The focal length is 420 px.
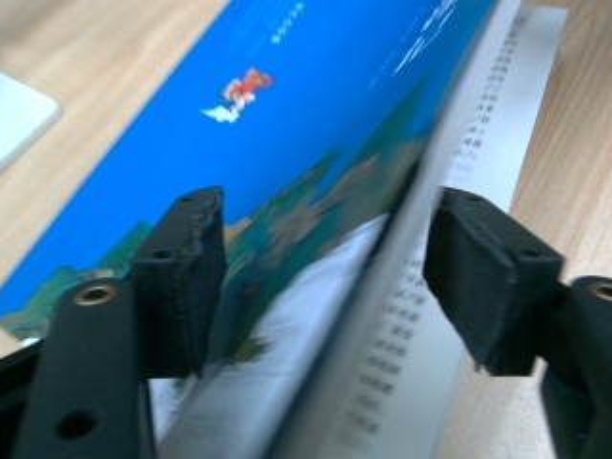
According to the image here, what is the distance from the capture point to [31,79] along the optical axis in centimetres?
26.6

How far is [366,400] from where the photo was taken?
15.1 centimetres

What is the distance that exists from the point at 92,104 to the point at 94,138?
0.03 m

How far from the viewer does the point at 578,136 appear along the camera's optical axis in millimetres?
192

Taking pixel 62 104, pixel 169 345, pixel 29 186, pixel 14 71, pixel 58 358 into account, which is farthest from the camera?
pixel 14 71

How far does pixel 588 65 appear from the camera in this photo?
0.21 meters

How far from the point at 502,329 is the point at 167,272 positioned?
0.202 ft

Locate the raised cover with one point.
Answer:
(295, 125)

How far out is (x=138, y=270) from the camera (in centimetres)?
7.4

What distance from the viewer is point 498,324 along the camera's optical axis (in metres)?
0.08

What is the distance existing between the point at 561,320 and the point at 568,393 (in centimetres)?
1.2

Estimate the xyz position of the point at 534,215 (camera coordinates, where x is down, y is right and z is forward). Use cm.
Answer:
(-0.6, 9.7, 17.7)

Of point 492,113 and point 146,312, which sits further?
point 492,113

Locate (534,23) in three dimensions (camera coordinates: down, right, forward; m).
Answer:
(-0.112, 0.124, 0.225)

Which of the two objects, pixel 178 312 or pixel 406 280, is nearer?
pixel 178 312

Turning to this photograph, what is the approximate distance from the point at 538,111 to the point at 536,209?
2.18 inches

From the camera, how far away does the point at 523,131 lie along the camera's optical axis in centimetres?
19.7

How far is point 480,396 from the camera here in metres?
0.15
